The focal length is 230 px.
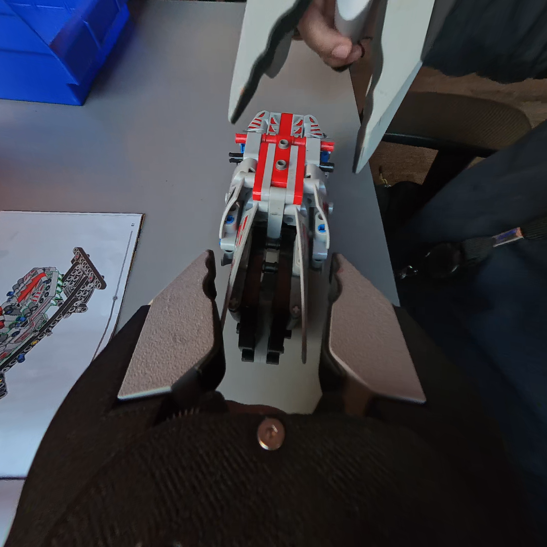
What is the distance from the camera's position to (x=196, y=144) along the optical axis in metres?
0.243

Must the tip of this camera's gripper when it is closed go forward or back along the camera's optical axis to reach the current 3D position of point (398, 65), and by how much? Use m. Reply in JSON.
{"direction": "back", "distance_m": 0.021}

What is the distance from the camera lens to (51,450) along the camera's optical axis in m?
0.050

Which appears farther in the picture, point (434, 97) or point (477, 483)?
point (434, 97)

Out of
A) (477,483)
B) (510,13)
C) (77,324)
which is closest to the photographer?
(477,483)

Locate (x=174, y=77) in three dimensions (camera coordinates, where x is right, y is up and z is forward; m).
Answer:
(-0.121, 0.239, 0.280)

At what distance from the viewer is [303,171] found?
11.8 cm

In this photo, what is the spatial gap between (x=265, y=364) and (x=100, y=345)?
12.0 cm

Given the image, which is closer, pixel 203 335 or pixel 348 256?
pixel 203 335

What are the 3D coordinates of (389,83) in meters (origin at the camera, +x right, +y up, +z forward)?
(0.068, 0.111, 0.134)

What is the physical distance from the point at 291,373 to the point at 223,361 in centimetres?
10.4

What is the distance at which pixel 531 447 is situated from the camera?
0.138 m

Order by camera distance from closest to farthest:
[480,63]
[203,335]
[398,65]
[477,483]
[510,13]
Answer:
[477,483]
[203,335]
[398,65]
[510,13]
[480,63]

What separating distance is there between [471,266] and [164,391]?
0.212 meters

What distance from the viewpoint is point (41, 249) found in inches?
7.66

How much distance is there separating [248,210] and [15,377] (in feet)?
0.621

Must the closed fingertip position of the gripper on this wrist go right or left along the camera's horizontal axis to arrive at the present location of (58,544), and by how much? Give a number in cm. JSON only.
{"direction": "left", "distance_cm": 3.4}

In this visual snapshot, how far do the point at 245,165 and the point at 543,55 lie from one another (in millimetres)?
324

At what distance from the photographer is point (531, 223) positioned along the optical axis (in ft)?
0.496

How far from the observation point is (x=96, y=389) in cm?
6.2

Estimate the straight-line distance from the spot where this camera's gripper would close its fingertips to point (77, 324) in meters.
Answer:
0.158

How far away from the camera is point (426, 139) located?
0.308 m

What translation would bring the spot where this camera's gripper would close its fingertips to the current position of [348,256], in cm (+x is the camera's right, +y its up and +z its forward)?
(6.6, 0.0, 5.1)

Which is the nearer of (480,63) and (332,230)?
(332,230)

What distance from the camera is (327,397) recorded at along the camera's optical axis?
59mm

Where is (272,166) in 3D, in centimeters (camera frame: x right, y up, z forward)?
(-0.1, 5.5, 11.7)

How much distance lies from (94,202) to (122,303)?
106mm
